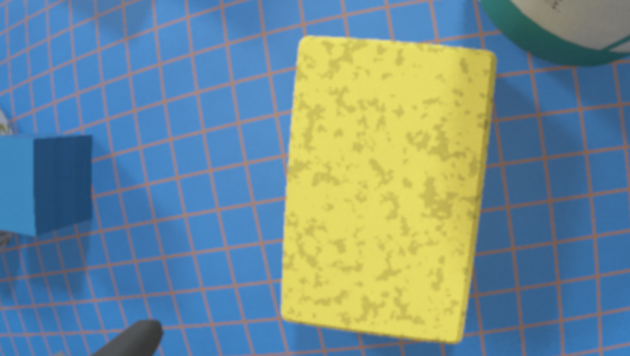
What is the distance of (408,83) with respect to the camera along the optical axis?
0.471ft

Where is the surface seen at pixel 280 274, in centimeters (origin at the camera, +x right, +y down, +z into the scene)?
(-1.4, 3.7, 19.1)

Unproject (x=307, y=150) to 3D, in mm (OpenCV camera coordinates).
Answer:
(-2, -8, 154)

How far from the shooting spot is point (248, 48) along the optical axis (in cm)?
18.5

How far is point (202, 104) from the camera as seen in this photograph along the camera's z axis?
0.631ft

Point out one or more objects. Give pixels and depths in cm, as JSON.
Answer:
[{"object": "cube", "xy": [35, 181], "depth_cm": 17.5}, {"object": "sponge", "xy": [385, 185], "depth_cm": 14.8}]

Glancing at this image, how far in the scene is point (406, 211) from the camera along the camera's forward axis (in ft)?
0.484

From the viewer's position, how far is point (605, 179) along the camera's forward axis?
0.155m

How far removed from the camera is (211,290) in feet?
0.655

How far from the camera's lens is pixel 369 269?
152 millimetres

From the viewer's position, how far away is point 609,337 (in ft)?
0.522
